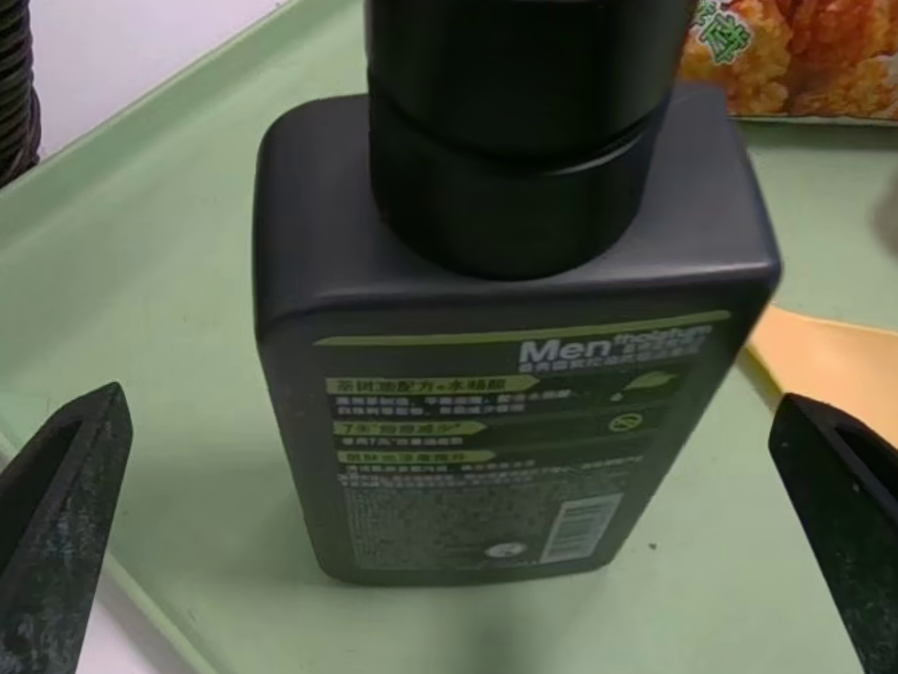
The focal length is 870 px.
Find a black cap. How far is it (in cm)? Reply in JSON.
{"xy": [523, 48], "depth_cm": 7.2}
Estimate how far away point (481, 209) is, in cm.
8.9
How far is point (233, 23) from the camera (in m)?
0.275
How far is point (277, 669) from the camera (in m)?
0.179
